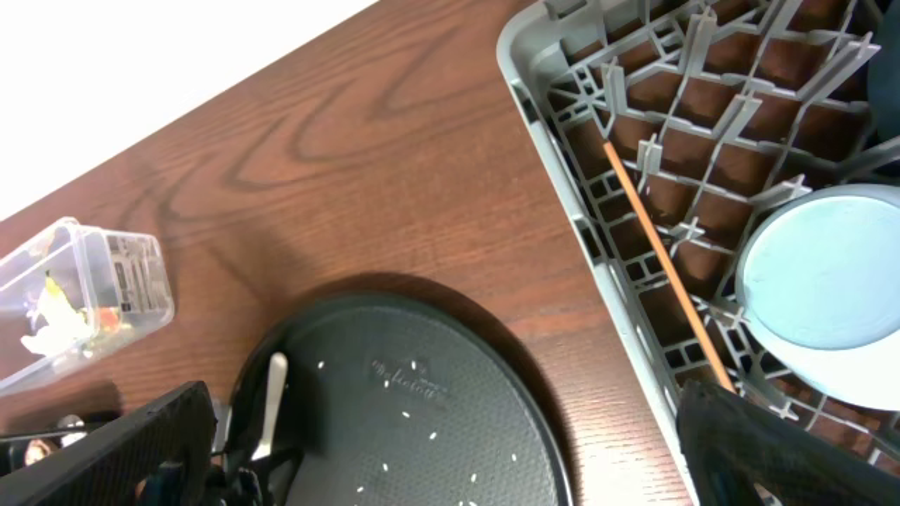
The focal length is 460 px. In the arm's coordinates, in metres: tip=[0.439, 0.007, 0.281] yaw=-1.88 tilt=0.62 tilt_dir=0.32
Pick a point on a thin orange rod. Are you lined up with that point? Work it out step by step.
Thin orange rod: pixel (661, 253)
Where the gripper would land, going straight down: (587, 315)
Error right in the image ≈ 0.053 m
Error up in the image ≈ 0.047 m
Image right, in the arm's axes = (cos(yaw), sin(yaw)) = (cos(-1.88), sin(-1.88)) = (-0.304, -0.953)
Image up, in the arm's axes = (-sin(yaw), cos(yaw)) = (0.953, -0.304)
Move = error right × image right + error up × image up = 0.053 × (-0.304, -0.953) + 0.047 × (0.953, -0.304) = (0.029, -0.065) m
New position = tip + move = (0.439, 0.007) + (0.029, -0.065) = (0.468, -0.058) m
Length of the move = √(0.029² + (-0.065)²) = 0.071 m
Lined up (within 0.02 m)? 0.071 ≥ 0.02, so no
